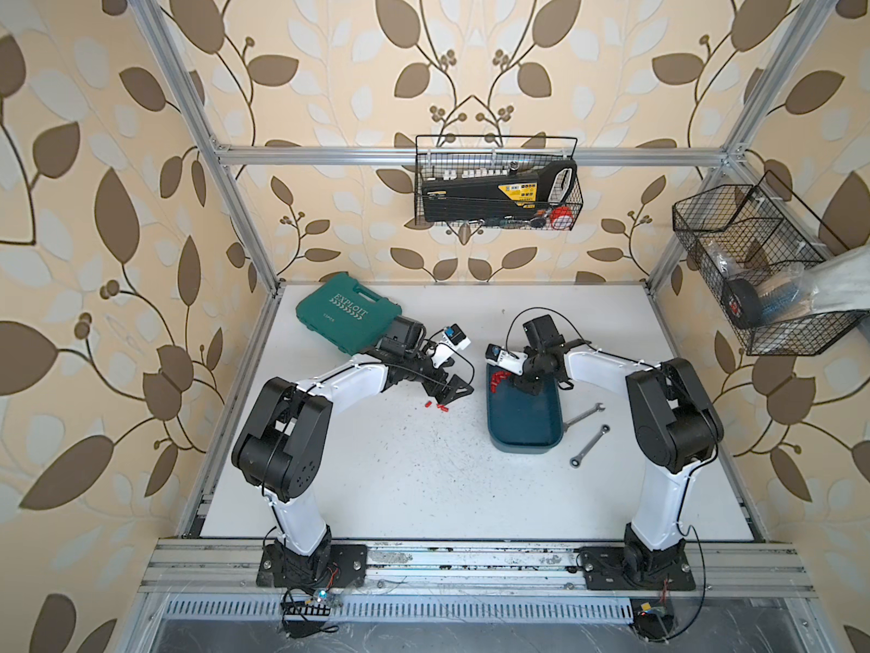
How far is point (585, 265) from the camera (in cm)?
120.3
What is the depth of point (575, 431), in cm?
93.2
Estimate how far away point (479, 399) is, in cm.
98.6
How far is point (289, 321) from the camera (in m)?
1.140
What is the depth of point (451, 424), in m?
0.944
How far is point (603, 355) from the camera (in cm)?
66.3
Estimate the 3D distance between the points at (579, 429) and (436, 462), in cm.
34.3
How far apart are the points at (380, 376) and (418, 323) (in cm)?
14.7
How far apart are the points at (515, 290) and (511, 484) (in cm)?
58.1
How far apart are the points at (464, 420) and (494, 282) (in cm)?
49.7
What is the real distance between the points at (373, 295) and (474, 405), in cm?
43.6
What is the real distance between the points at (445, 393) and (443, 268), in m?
0.519
